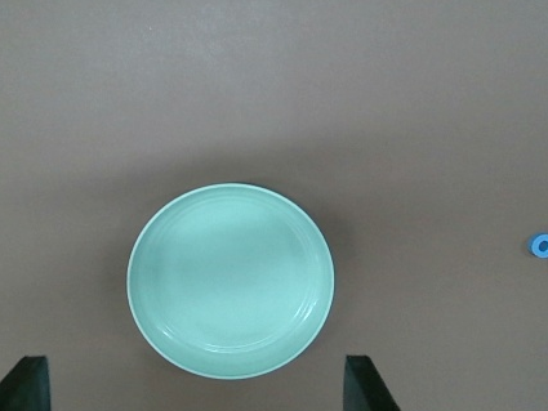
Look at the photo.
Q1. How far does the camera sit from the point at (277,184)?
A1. 492 mm.

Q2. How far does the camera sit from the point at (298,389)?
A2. 544 mm.

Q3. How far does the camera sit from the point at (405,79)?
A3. 481 mm.

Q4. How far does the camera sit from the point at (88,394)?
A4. 521 mm.

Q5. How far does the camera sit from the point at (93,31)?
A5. 439 mm.

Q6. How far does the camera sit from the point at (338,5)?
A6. 459 mm.

